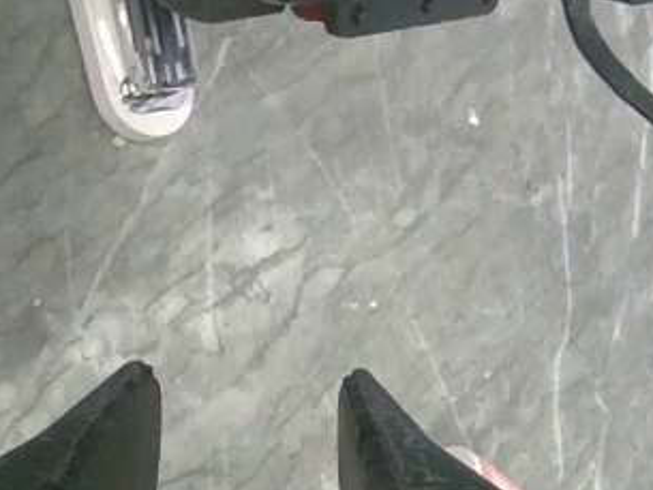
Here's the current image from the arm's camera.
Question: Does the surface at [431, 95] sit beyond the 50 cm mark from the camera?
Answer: no

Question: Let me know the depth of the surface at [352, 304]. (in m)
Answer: 0.287 m

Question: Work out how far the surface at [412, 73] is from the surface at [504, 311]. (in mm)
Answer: 89 mm

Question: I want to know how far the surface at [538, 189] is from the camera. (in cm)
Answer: 34.5 cm

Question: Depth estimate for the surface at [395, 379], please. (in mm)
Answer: 296 mm

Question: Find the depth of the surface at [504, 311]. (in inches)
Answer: 12.9 in

